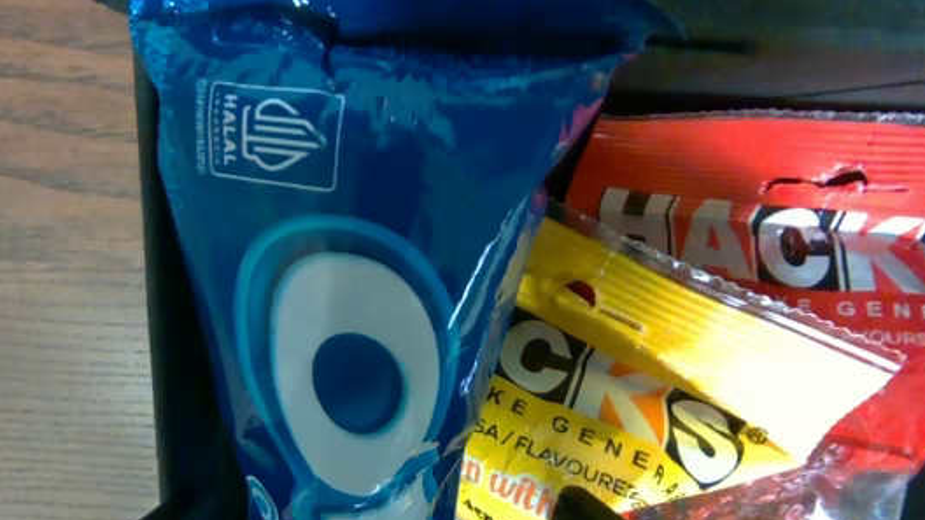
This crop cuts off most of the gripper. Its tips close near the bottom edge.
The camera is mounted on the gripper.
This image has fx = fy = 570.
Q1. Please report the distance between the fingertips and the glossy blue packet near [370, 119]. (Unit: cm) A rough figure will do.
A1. 7

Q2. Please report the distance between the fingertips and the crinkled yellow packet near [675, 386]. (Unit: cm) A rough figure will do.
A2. 6

